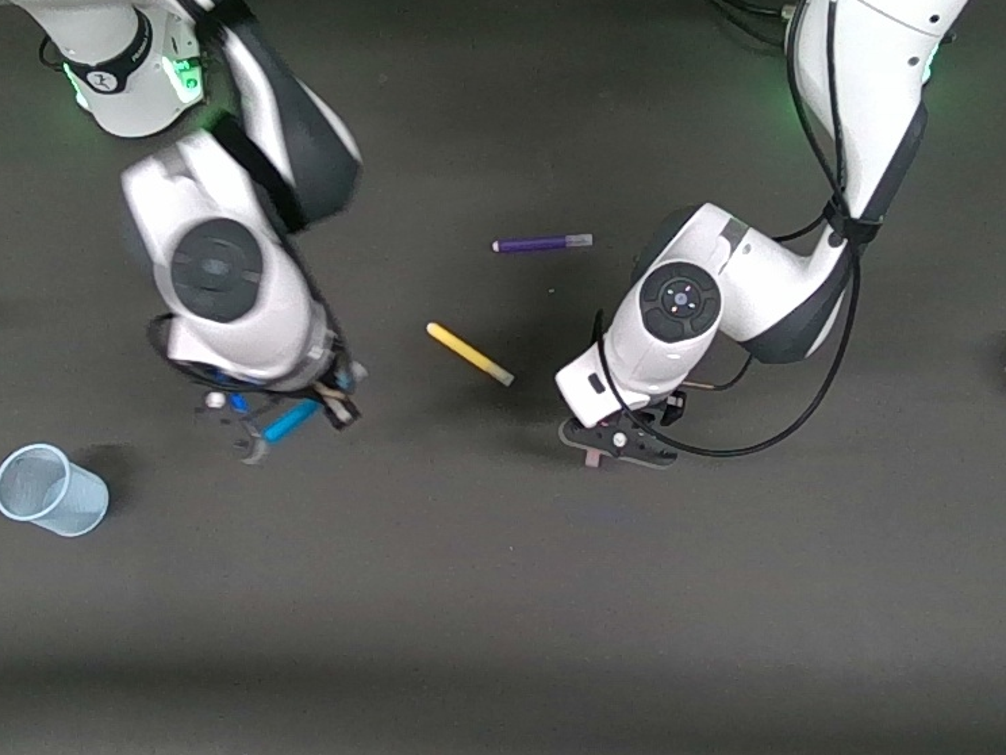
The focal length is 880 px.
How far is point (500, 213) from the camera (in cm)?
119.7
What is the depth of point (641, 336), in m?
0.749
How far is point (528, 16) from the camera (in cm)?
130.1
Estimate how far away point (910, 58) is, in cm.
64.8
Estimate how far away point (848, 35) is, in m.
0.646
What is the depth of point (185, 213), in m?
0.584
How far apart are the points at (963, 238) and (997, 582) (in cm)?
44.5
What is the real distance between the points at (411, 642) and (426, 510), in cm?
15.3
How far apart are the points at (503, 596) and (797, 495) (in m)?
0.368
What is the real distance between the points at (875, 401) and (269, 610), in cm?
77.3
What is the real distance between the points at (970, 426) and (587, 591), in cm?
50.6
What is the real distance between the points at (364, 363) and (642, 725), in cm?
54.2
